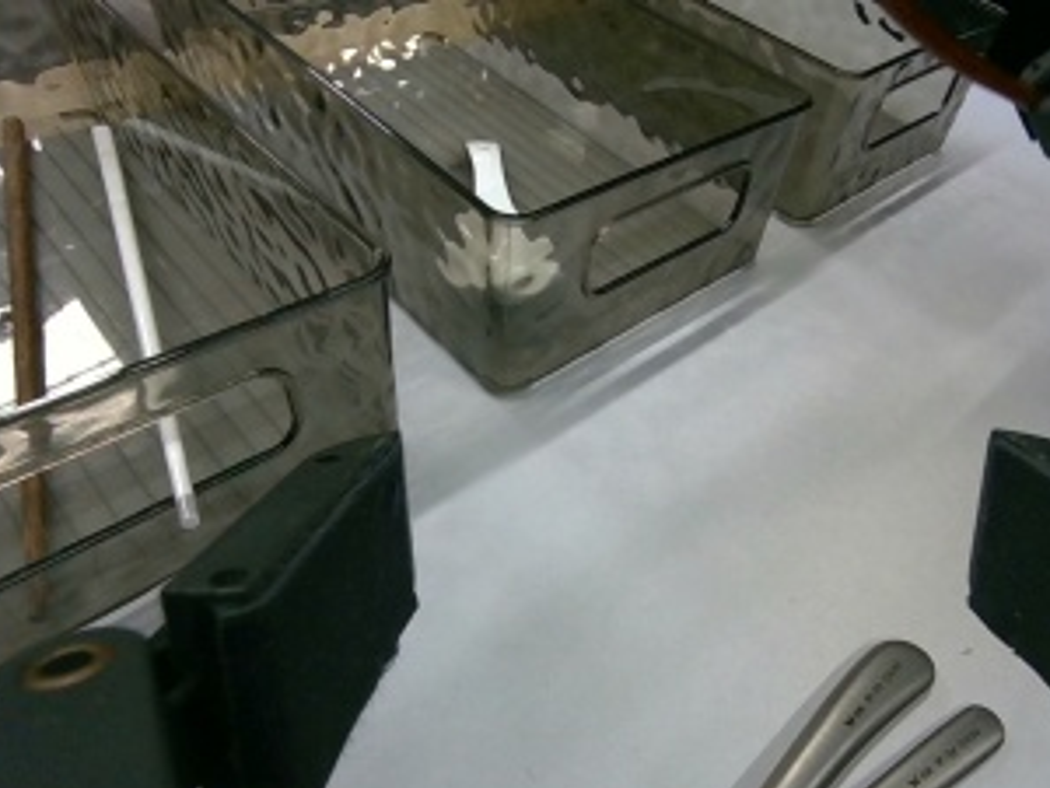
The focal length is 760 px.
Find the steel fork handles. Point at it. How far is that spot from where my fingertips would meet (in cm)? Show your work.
Where the fingertips would meet: pixel (697, 471), depth ≈ 11.4 cm
Steel fork handles: pixel (848, 723), depth ≈ 21.2 cm
Forward = object depth - fingertip depth = 21.2 - 11.4 = 9.8 cm
Right of the fingertips ≈ 5.1 cm
Down from the fingertips ≈ 7.7 cm
Distance = √(forward² + right² + down²) = √(9.8² + 5.1² + 7.7²) = 13.5 cm
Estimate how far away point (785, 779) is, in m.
0.200
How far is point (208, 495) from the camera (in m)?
0.197
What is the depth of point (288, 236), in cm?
24.0
